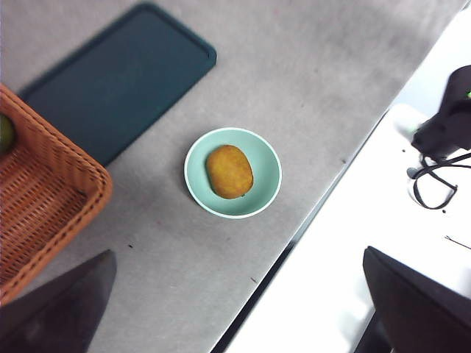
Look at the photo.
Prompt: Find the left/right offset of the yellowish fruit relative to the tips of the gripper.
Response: From here, 0.016 meters left.

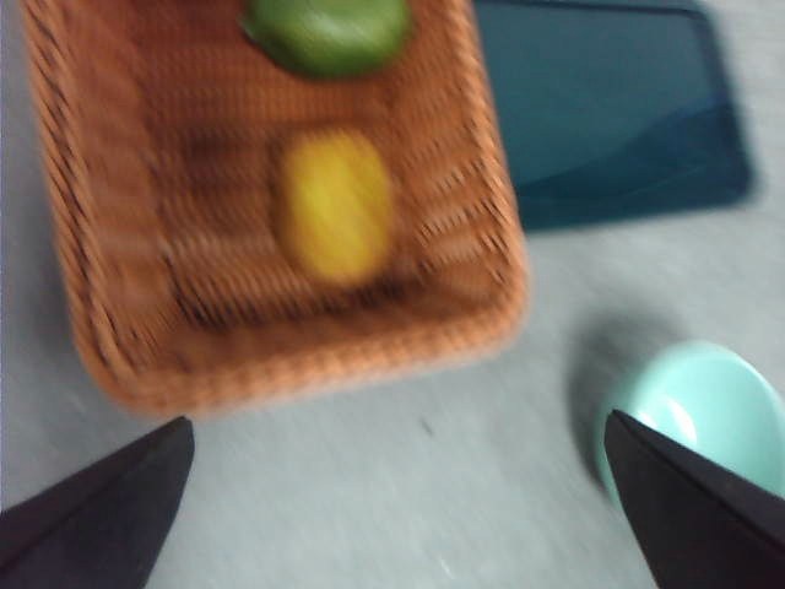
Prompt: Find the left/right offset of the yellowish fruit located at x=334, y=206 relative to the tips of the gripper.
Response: From here, 0.032 meters left.

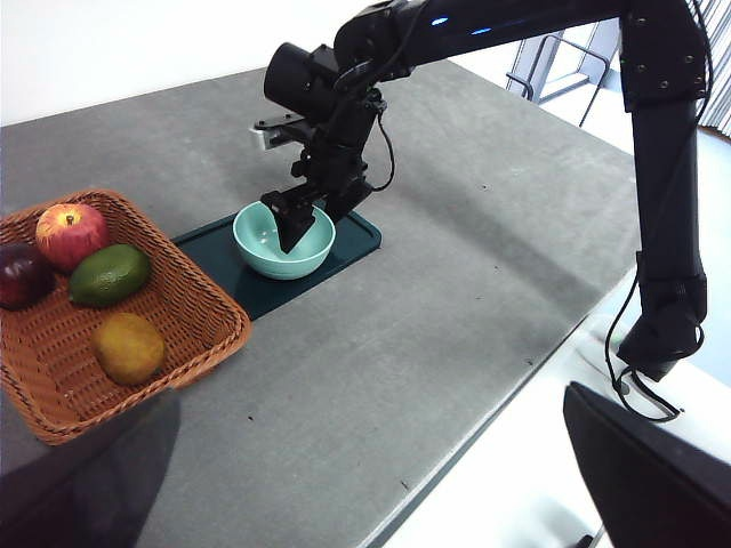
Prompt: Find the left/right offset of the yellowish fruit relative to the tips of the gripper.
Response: From here, 0.223 meters left.

